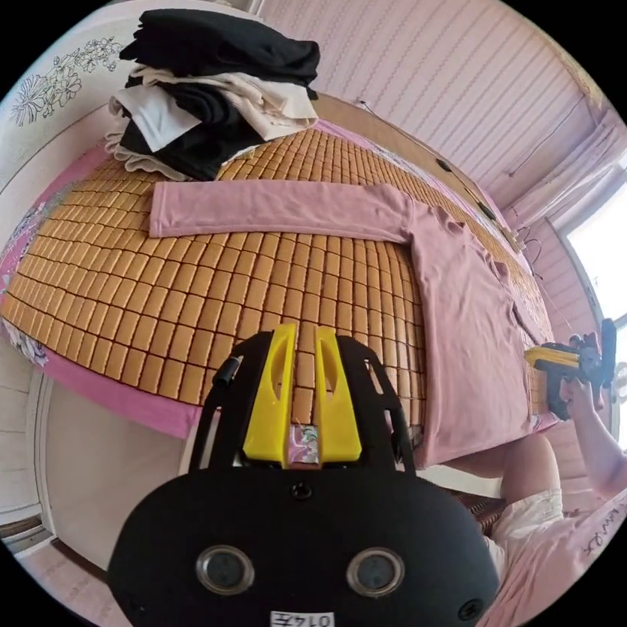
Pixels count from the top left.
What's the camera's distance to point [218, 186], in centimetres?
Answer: 29.7
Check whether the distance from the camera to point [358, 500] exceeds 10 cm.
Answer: No
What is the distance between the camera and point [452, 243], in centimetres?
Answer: 50.2
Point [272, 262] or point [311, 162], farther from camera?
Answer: point [311, 162]
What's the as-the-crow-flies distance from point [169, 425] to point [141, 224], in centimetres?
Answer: 27.8
